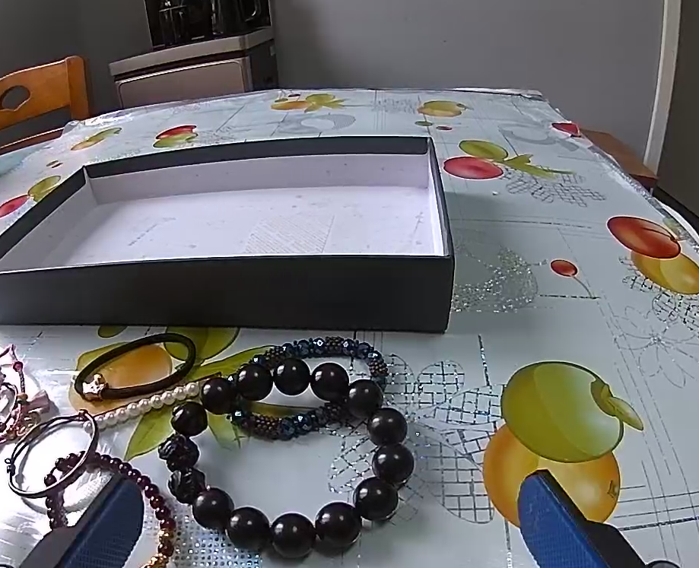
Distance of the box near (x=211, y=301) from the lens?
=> 0.216 metres.
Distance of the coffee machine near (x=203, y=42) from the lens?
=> 1.052 metres.
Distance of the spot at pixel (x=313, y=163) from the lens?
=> 0.345 metres.
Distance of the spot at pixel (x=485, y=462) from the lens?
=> 0.157 metres.
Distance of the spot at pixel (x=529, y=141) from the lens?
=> 0.453 metres.
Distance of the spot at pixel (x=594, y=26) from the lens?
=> 1.191 metres.
